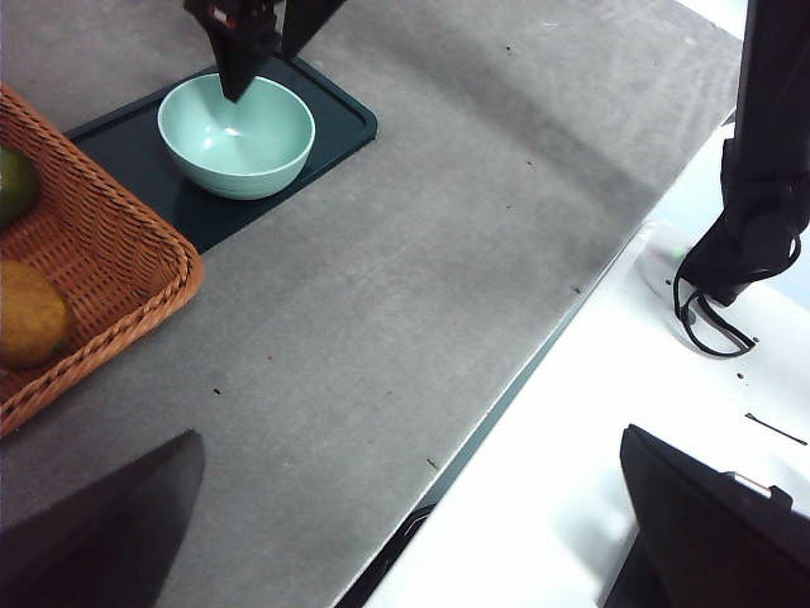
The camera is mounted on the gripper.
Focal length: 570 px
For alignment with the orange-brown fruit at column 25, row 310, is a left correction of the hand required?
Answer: yes
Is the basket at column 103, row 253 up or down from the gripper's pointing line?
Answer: It's down in the gripper's frame.
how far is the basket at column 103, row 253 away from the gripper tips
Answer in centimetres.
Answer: Close to 37.8 cm.
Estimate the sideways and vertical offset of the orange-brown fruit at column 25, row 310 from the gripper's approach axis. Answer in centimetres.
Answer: Shift 23.4 cm left and 5.3 cm down.
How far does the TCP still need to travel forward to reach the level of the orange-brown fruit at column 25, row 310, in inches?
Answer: Around 8.6 in forward.
